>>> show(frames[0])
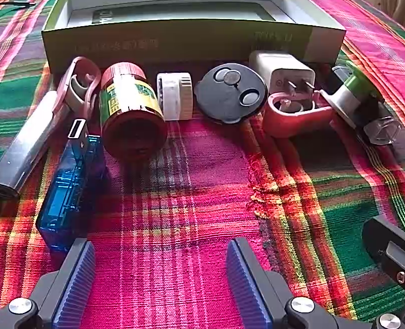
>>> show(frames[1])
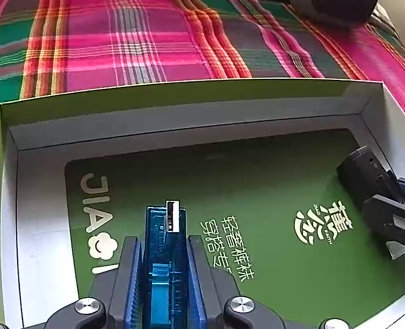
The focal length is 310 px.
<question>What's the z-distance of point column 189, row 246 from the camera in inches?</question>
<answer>4.2</answer>
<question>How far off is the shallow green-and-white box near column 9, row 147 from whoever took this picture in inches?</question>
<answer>5.0</answer>
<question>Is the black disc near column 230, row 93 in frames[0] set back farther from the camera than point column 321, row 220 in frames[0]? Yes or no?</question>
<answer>yes</answer>
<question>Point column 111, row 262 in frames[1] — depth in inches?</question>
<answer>4.8</answer>
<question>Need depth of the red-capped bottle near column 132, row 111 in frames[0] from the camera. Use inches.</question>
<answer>5.4</answer>
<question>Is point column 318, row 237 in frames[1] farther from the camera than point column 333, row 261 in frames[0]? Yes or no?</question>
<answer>yes</answer>
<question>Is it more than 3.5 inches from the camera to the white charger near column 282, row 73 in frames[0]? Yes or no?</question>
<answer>yes</answer>
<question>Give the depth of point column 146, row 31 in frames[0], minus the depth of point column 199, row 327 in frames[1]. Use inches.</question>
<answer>5.0</answer>
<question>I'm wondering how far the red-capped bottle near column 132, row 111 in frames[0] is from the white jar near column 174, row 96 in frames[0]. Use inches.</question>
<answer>1.4</answer>
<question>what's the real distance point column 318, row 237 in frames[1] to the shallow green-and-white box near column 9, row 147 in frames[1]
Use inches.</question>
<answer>6.4</answer>
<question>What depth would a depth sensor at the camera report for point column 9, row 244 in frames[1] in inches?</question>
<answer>4.2</answer>
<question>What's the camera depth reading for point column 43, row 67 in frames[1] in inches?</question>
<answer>7.1</answer>
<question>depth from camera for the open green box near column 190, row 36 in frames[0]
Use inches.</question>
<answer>8.2</answer>
